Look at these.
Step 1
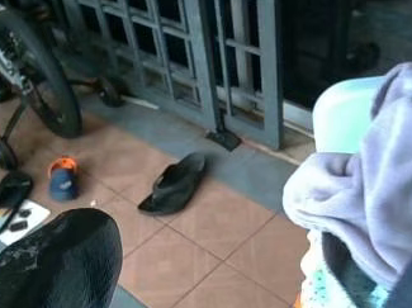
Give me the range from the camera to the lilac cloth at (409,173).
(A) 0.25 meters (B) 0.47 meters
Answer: (A)
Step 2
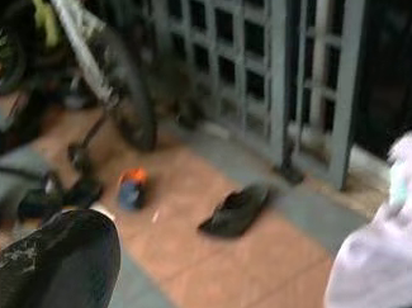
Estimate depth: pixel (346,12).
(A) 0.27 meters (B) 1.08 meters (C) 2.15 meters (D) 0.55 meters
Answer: (B)
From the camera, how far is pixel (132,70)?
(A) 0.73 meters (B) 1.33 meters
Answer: (B)
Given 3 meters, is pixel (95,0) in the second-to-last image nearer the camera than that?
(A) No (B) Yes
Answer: (B)
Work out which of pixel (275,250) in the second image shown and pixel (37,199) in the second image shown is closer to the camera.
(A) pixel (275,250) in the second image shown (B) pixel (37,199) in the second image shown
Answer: (A)
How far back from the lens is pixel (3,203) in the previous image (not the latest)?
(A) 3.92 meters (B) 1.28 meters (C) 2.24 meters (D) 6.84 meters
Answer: (B)
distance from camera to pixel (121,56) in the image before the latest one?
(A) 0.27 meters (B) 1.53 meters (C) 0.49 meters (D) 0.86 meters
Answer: (B)
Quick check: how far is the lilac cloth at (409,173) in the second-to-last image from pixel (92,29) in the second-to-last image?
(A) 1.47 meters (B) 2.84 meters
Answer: (A)
